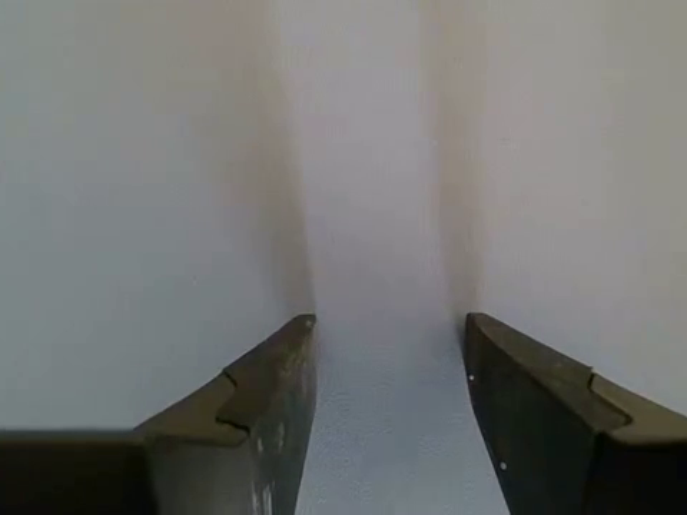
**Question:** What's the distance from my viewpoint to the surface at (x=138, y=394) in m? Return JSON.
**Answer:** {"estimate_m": 0.120}

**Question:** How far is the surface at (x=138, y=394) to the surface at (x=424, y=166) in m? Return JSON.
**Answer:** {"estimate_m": 0.094}

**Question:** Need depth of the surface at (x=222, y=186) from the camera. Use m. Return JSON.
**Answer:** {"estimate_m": 0.120}

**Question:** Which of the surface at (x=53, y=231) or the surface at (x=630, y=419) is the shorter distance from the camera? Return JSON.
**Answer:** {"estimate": "surface at (x=630, y=419)"}

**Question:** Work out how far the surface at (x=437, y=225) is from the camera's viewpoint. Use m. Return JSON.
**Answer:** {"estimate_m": 0.116}

